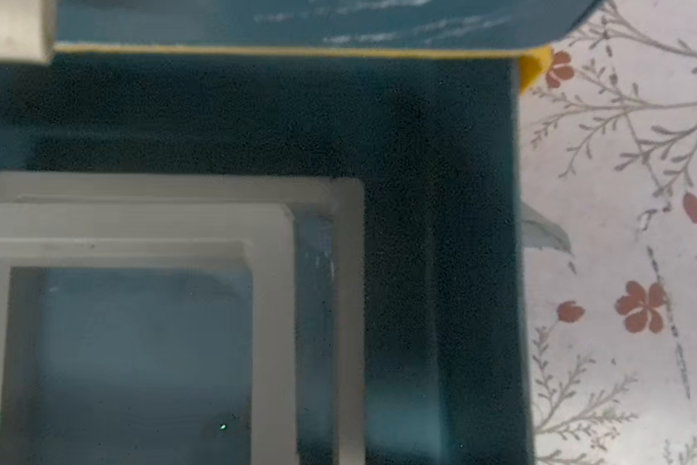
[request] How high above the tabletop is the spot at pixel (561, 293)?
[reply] 0.0 centimeters
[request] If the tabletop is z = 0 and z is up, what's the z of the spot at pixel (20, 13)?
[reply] 11.9 centimeters
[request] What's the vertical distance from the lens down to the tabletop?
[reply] 18.4 centimeters
